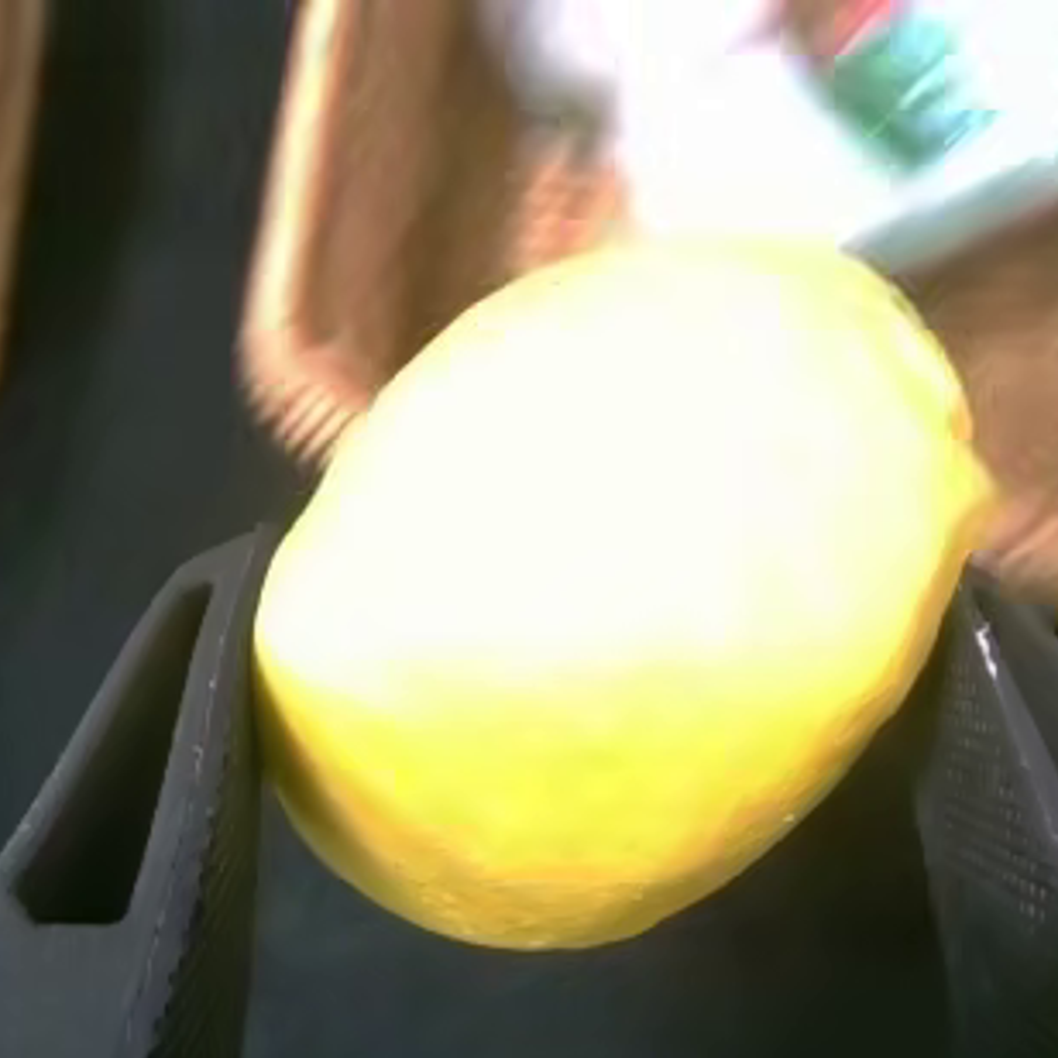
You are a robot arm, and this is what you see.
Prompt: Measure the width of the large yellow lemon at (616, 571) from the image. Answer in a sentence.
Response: The large yellow lemon at (616, 571) is roughly 8.0 centimetres across.

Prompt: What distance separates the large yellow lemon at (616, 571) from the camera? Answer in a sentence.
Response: In this image, the depth of the large yellow lemon at (616, 571) is roughly 9.6 centimetres.

